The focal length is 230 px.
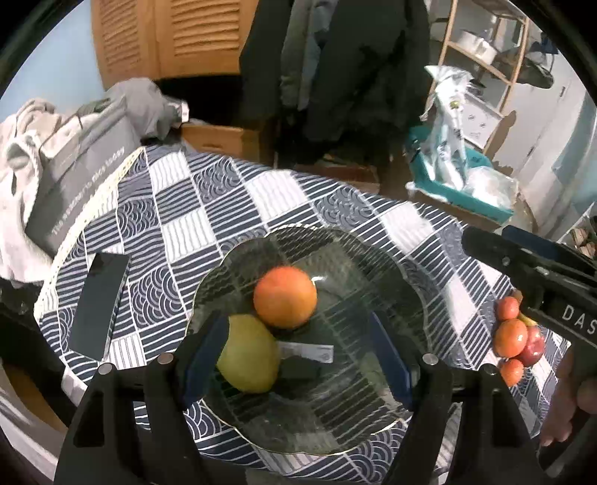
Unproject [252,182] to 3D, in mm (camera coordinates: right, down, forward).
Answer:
(-68, -105, 334)

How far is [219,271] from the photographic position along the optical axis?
27.6 centimetres

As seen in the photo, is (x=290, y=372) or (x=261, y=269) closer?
(x=290, y=372)

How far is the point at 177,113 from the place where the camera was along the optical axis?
606mm

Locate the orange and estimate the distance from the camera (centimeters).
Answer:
(285,296), 21.9 centimeters

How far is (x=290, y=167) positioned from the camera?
796 millimetres

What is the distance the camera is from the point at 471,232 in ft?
0.35

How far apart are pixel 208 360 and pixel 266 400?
6.36 inches

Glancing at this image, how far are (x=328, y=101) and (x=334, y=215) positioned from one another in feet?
0.98

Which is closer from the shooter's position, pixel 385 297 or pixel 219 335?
pixel 219 335

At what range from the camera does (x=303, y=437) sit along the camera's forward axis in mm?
178

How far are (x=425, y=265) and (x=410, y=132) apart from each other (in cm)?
45.1

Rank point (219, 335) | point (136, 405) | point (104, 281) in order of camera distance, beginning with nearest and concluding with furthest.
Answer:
point (219, 335)
point (136, 405)
point (104, 281)

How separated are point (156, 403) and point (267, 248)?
0.25 m

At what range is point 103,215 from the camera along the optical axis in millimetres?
282

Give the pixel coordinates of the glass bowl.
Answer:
(373, 268)

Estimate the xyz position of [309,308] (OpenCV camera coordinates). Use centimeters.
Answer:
(1.3, 5.8, 22.9)

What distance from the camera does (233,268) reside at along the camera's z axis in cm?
28.3

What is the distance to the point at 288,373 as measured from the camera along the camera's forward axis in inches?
8.72
